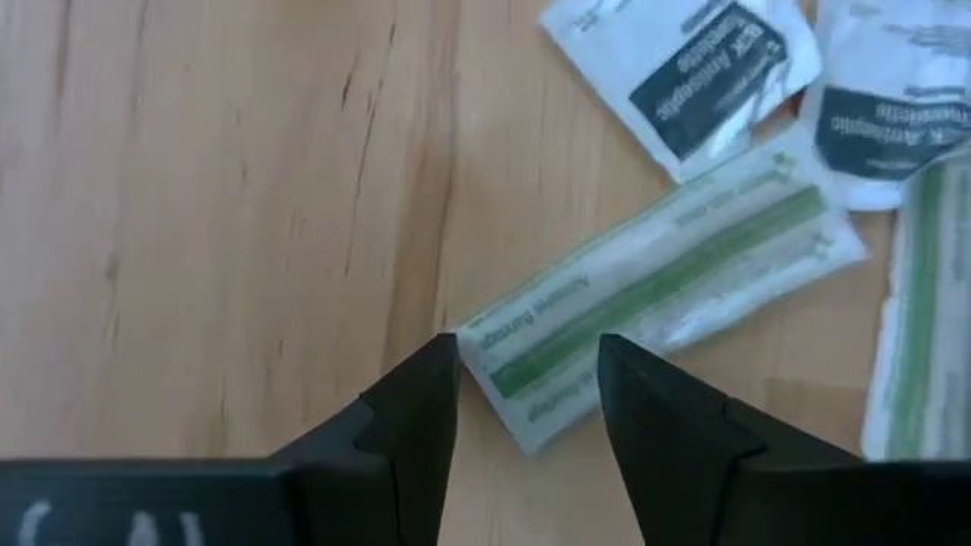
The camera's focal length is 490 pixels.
How far forward until the jaws are level with the pale-green strip? In cm, please.

1.1 centimeters

Robot, how far up or down in your own frame do you need to shift to line up with the pale-green strip? In cm, please.

1.5 centimeters up

The pale-green strip: left or right of the hand?

right

